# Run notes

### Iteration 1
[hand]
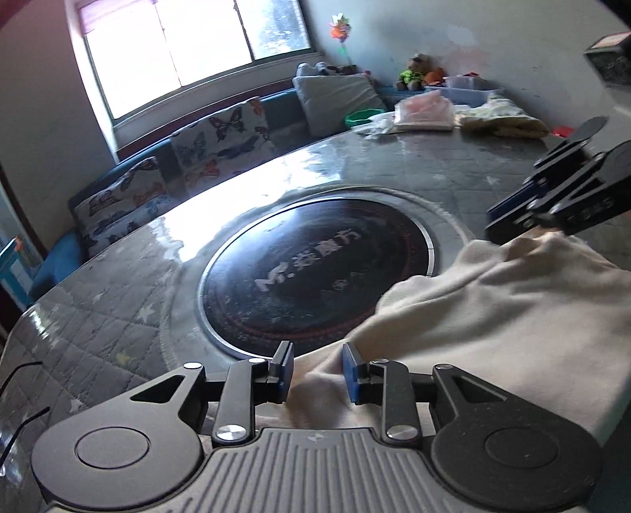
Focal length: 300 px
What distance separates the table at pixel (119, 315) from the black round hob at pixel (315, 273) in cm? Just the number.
24

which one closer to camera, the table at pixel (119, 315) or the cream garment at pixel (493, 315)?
cream garment

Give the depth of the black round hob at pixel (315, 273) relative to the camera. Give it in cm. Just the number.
27


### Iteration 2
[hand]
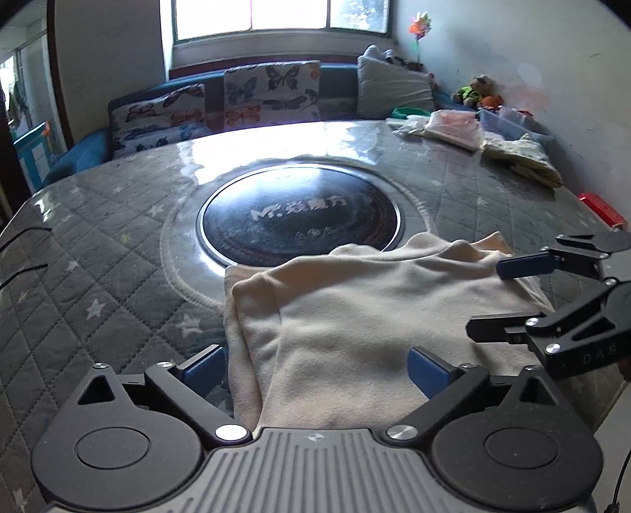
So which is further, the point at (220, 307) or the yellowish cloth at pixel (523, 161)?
yellowish cloth at pixel (523, 161)

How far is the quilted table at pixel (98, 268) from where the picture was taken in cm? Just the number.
26

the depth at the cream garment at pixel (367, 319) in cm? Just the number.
19

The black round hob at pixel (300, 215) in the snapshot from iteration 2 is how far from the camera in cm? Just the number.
33

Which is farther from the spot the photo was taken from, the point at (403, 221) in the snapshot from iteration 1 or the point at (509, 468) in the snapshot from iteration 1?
point at (403, 221) in the snapshot from iteration 1

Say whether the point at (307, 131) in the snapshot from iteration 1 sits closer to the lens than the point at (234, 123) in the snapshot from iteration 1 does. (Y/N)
N

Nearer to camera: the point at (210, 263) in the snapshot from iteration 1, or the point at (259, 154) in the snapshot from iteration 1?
point at (210, 263) in the snapshot from iteration 1

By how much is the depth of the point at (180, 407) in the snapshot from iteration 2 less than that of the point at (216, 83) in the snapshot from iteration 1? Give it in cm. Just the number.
192

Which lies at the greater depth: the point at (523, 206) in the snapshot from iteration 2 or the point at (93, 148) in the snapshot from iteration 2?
point at (93, 148) in the snapshot from iteration 2

